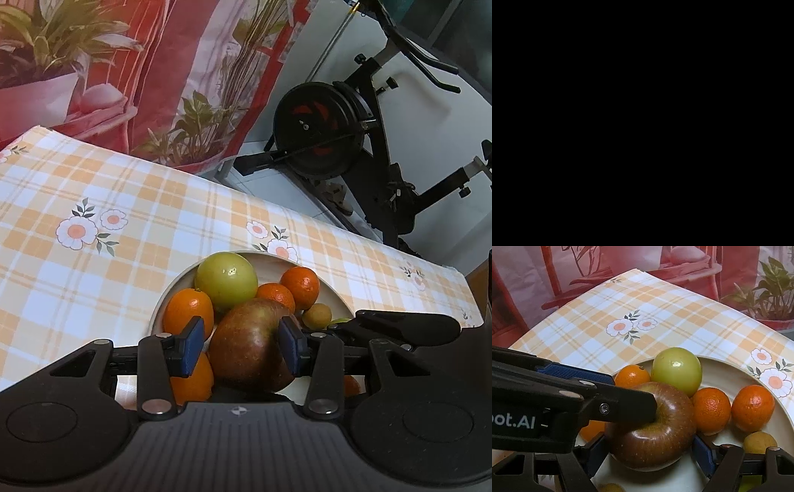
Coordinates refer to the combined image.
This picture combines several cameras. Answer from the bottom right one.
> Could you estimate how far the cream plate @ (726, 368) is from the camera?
18.6 centimetres
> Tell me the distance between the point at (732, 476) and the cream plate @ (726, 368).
13.4 centimetres
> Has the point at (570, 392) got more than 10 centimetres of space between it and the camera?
no
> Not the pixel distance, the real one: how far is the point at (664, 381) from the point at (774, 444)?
10.2 centimetres
